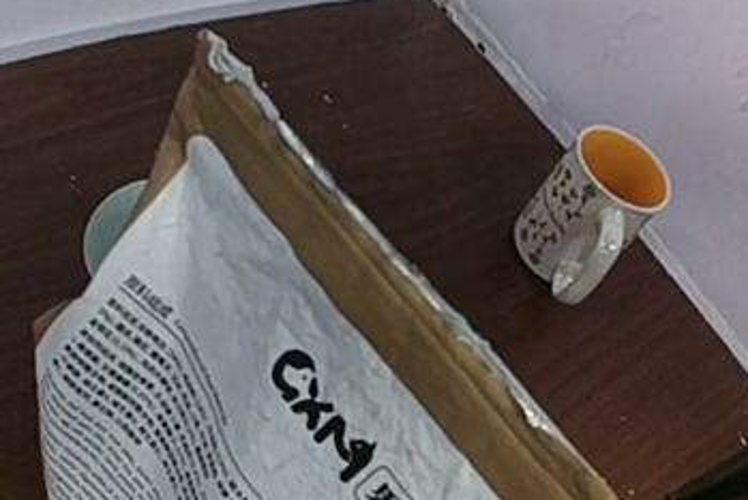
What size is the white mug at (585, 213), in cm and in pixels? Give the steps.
Actual size: about 14.1 cm
Edges: (536, 272), (644, 144)
Apparent size = sqrt((644 - 536)^2 + (272 - 144)^2) = 167 px
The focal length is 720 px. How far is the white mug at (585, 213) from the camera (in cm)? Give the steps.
Distance = focal length * actual size / apparent size = 720 * 14.1 / 167 = 60.8 cm
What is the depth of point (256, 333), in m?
0.207
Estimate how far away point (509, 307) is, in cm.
58.8
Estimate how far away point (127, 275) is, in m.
0.218
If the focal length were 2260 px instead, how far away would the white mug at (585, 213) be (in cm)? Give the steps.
Distance = focal length * actual size / apparent size = 2260 * 14.1 / 167 = 190.8 cm
